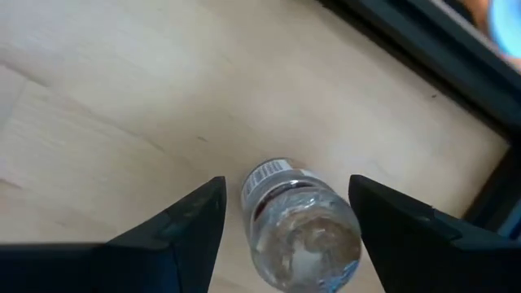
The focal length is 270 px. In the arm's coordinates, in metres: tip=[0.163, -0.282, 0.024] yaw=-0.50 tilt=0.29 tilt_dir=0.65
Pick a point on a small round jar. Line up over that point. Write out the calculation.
Small round jar: pixel (301, 232)
Going straight down, the gripper lands at: (285, 191)
Offset right in the picture ~ 0.000 m
Offset up in the picture ~ -0.006 m
Picture right, in the arm's axes = (cos(yaw), sin(yaw)) = (cos(-0.50), sin(-0.50)) = (0.878, -0.479)
Picture up, in the arm's axes = (-sin(yaw), cos(yaw)) = (0.479, 0.878)
Move = offset right * picture right + offset up * picture up = 0.000 * (0.878, -0.479) + (-0.006) * (0.479, 0.878) = (-0.003, -0.005) m
Goal = tip + move = (0.163, -0.282) + (-0.003, -0.005) = (0.160, -0.287) m
Length of the move = sqrt((-0.003)**2 + (-0.005)**2) = 0.006 m
Lined up already (within 0.02 m)? 0.006 < 0.02, so yes
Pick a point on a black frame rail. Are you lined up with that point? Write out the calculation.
Black frame rail: pixel (456, 56)
Going straight down, the gripper lands at: (285, 191)
Offset right in the picture ~ 0.089 m
Offset up in the picture ~ 0.061 m
Picture right, in the arm's axes = (cos(yaw), sin(yaw)) = (cos(-0.50), sin(-0.50)) = (0.878, -0.479)
Picture up, in the arm's axes = (-sin(yaw), cos(yaw)) = (0.479, 0.878)
Move = offset right * picture right + offset up * picture up = 0.089 * (0.878, -0.479) + 0.061 * (0.479, 0.878) = (0.107, 0.011) m
Goal = tip + move = (0.163, -0.282) + (0.107, 0.011) = (0.270, -0.271) m
Length of the move = sqrt(0.107**2 + 0.011**2) = 0.108 m
Lined up (within 0.02 m)? 0.108 >= 0.02, so no
